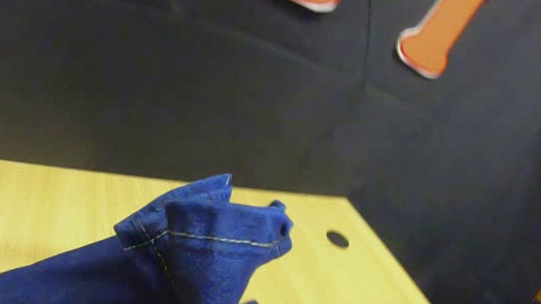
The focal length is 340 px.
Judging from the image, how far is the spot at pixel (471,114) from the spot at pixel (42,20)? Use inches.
About 27.9 in.

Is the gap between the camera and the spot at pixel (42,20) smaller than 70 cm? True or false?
true

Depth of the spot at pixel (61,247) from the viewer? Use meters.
Estimated at 0.342 m.

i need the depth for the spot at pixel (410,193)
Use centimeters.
72.8 cm, roughly.

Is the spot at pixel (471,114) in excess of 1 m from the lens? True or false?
false

